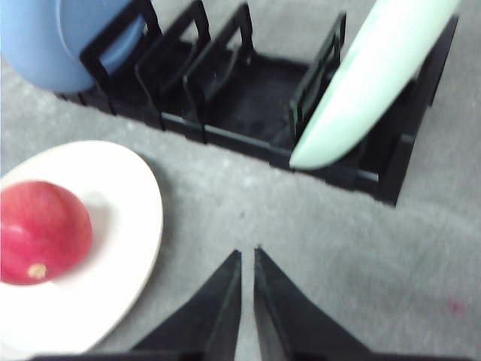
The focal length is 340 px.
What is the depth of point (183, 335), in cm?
7.2
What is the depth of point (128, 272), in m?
0.268
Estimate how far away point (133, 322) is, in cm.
25.3
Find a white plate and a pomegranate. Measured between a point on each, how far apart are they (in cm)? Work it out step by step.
White plate: at (62, 315), depth: about 26.6 cm
Pomegranate: at (46, 236), depth: about 23.5 cm
Offset in the image plane: about 6.7 cm
Depth offset = 26.6 - 23.5 = 3.1 cm
Straight-line distance = sqrt(offset in the image plane^2 + depth offset^2) = sqrt(6.7^2 + 3.1^2) = 7.4 cm
